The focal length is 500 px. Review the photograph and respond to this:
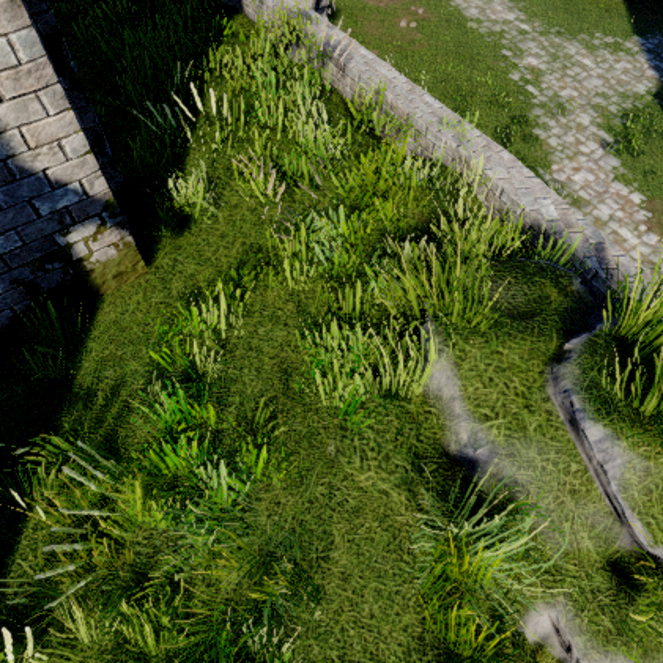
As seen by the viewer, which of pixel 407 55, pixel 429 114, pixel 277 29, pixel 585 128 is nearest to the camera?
pixel 429 114

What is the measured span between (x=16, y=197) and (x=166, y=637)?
10.6 feet

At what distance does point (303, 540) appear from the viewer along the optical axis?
3851 mm

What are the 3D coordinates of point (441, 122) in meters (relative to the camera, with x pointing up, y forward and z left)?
(2.84, 6.64, -1.49)

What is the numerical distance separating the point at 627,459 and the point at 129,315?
4.27 metres

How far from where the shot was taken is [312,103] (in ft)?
22.7

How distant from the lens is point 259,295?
16.5 feet

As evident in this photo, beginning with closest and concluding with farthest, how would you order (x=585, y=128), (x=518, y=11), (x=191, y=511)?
(x=191, y=511) → (x=585, y=128) → (x=518, y=11)

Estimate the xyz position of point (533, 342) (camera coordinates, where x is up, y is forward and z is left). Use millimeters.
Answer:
(-78, 4076, -1633)

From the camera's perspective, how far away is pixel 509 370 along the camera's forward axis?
4.03 meters

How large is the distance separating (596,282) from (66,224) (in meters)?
5.21

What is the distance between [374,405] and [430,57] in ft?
51.7

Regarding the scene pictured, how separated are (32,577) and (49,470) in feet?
2.50

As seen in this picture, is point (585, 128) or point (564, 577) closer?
point (564, 577)

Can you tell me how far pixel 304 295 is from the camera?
503 centimetres

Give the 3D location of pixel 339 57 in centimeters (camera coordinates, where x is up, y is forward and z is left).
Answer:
(418, 744, -12)

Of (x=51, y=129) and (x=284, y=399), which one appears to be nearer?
(x=51, y=129)

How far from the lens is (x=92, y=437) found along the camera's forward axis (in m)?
4.24

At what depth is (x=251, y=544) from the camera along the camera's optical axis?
3.83 metres

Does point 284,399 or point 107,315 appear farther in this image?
point 107,315

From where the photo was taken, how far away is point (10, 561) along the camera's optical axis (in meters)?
3.74

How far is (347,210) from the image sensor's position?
5.21 m

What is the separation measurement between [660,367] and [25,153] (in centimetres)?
463
